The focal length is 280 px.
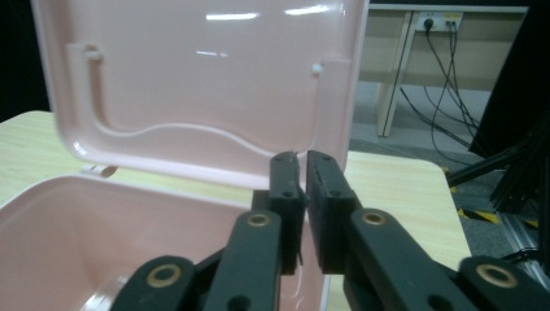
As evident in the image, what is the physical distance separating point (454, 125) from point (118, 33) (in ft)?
6.11

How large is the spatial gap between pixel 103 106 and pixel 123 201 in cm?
7.1

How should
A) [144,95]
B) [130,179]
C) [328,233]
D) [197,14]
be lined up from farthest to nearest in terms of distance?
[130,179] → [144,95] → [197,14] → [328,233]

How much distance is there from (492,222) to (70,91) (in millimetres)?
1340

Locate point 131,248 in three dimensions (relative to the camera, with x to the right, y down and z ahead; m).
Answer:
(-0.124, 0.080, 0.242)

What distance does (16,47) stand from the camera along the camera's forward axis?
111.9 centimetres

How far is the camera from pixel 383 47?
134.3 cm

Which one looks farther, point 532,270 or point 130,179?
point 532,270

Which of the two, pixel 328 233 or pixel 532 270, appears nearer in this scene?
pixel 328 233

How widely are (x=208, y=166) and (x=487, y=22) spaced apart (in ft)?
4.71

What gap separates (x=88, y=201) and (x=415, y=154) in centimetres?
147.4

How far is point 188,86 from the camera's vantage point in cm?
18.3

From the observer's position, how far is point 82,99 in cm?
19.5

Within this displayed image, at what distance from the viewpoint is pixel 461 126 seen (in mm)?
1628

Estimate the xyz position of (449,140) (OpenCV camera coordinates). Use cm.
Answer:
(94.4, -8.2, 151.2)

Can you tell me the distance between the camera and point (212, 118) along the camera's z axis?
18.7 cm

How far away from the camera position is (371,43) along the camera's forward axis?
1.34m

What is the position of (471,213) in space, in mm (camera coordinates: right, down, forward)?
(779, 228, 1107)

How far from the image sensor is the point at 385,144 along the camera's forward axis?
59.31 inches

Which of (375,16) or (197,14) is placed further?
(375,16)

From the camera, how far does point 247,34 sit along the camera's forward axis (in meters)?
0.17

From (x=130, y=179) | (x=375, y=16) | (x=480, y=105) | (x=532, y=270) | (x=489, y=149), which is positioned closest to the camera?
(x=130, y=179)

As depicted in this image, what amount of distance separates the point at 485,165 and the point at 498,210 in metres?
0.21
